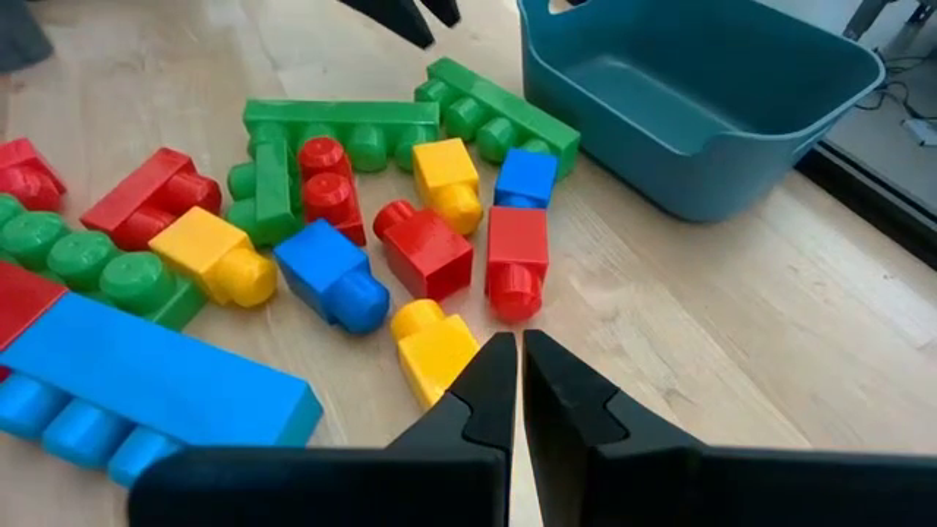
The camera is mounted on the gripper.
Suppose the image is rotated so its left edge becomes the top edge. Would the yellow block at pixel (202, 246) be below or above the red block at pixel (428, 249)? above
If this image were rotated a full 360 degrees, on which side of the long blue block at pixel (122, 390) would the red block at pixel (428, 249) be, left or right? right
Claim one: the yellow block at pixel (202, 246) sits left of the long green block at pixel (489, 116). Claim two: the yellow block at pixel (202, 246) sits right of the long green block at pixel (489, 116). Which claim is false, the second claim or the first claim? the second claim
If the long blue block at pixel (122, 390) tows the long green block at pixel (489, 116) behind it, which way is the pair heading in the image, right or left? left
